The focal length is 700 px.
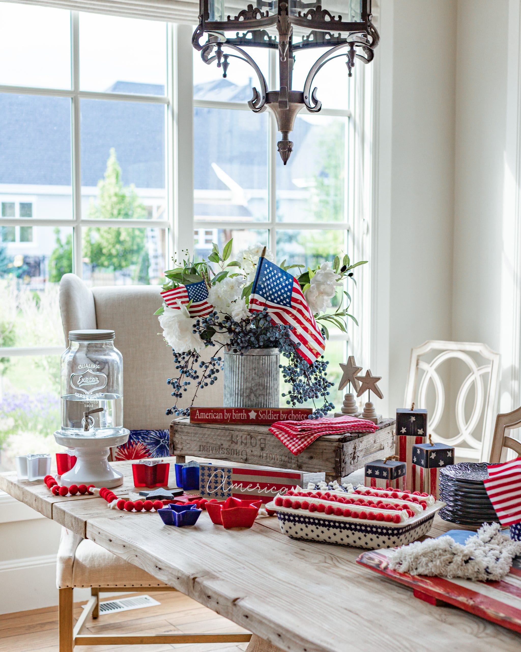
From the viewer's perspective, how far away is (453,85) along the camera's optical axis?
3.21 m

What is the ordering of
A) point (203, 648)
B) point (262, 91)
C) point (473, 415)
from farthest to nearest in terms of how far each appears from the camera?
point (473, 415), point (203, 648), point (262, 91)

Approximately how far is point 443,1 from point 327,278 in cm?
217

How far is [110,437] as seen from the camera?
1468 millimetres

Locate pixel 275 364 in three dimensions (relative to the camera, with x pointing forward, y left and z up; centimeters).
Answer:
(155, -3, -8)

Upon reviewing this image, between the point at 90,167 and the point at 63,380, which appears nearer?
the point at 63,380

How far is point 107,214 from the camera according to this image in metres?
2.82

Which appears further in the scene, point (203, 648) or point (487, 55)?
point (487, 55)

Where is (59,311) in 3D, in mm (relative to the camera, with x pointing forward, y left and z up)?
(2627, 748, 53)

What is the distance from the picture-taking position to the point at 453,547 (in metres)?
0.96

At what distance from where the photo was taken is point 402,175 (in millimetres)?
3125

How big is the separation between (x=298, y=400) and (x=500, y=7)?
2255mm

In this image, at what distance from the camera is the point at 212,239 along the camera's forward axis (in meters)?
2.99

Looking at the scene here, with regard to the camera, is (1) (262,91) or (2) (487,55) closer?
(1) (262,91)

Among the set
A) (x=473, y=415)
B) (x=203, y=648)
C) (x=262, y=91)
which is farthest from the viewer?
(x=473, y=415)

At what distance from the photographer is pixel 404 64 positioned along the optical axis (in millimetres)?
3092

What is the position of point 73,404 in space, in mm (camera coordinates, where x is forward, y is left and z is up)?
(1563, 416, -174)

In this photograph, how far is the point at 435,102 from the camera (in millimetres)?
3166

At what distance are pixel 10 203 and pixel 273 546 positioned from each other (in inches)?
78.4

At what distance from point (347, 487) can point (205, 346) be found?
0.48 metres

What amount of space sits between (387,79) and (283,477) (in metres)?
2.23

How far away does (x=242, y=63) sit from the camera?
9.92 ft

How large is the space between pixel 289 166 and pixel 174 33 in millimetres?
725
